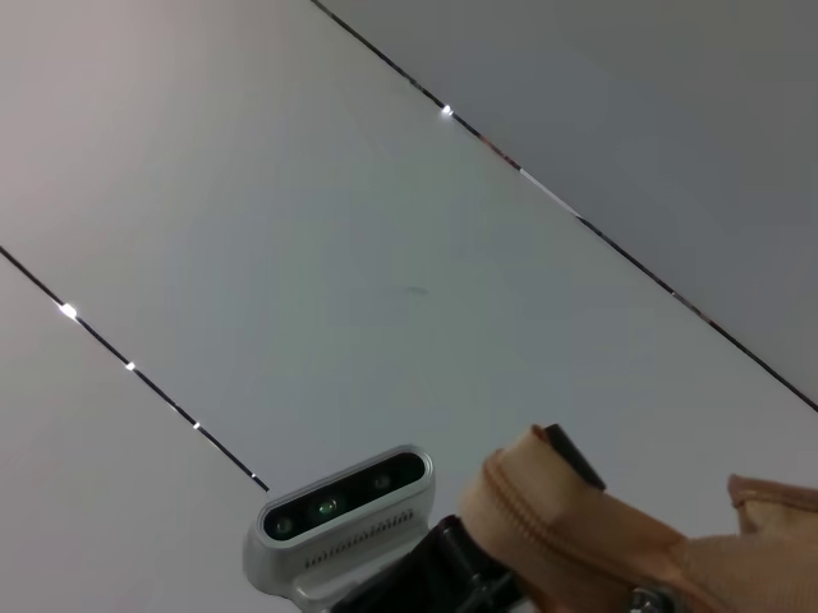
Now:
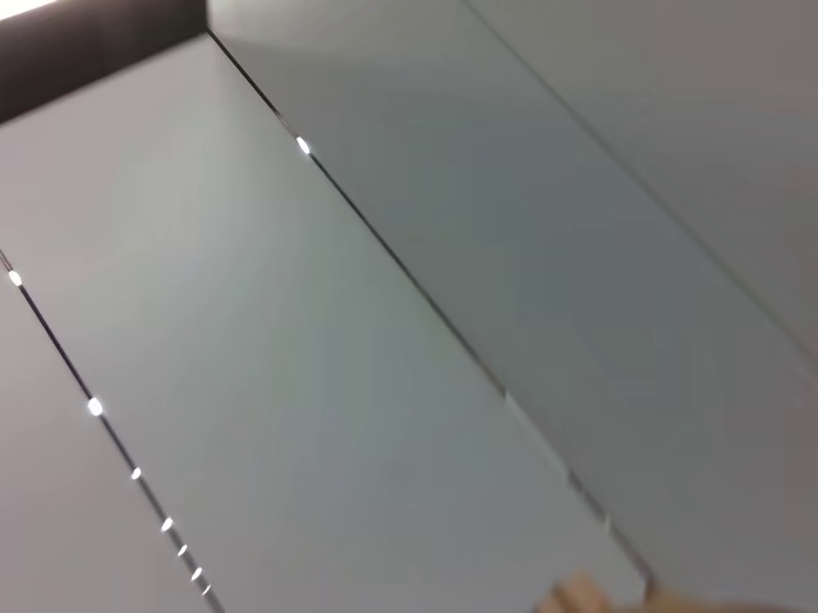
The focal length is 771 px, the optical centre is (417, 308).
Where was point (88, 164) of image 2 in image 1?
out of view
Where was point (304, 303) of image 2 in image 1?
[269, 128]
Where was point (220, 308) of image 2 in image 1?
[171, 157]
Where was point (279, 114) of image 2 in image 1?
out of view
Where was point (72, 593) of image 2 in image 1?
[98, 510]
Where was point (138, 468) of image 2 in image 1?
[131, 362]
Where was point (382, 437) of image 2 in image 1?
[398, 269]
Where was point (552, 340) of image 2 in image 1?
[579, 110]
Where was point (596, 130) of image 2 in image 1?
out of view
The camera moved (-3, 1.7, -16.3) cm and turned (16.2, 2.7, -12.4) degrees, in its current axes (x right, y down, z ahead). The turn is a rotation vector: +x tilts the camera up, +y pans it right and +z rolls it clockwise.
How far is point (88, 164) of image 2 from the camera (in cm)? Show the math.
In image 1: out of view, so can't triangulate
Depth ≈ 102.9 cm
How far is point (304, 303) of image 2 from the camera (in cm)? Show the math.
In image 1: (269, 128)
Lens distortion: small
Without the rotation = (269, 128) rotated by (-16.2, -2.7, 12.4) degrees = (254, 316)
Disparity in x = 254 − 304 = -50 px
Pixels from centre = 254 − 417 = -163 px
Depth = (focal length × move right − pixels from centre × move ahead) ÷ disparity = (771 × (-3) − (-163) × (-16.3)) ÷ (-50) = (-2313 − 2656.9) ÷ (-50) = -4969.9 ÷ (-50) = 99.4 cm
